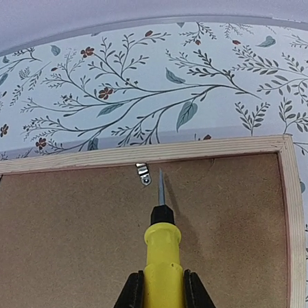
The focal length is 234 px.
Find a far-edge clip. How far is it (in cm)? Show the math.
Position in the image: (143, 172)
Edges: (141, 163), (146, 185)
Size in the image = sqrt((146 - 141)**2 + (185 - 163)**2) = 23 px
Physical size ~ 1.9 cm
Distance from the camera = focal length * physical size / size in the image = 234 * 1.9 / 23 = 19.3 cm
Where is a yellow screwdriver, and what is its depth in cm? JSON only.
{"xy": [161, 254], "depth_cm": 9.7}
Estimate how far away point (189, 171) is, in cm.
18.7
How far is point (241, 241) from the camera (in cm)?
16.5
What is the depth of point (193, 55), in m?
0.23
